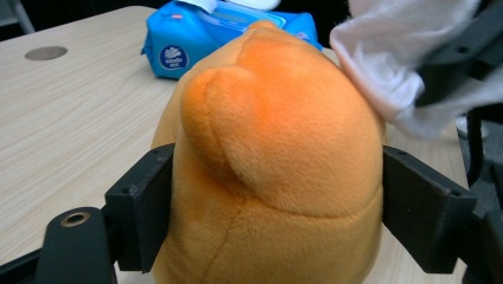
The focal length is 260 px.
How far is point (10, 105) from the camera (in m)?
0.26
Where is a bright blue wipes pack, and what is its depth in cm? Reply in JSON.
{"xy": [188, 32], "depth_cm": 27.8}
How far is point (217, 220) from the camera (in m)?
0.07
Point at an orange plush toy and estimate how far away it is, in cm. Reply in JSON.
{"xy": [273, 126], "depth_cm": 6.2}
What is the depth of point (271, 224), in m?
0.06
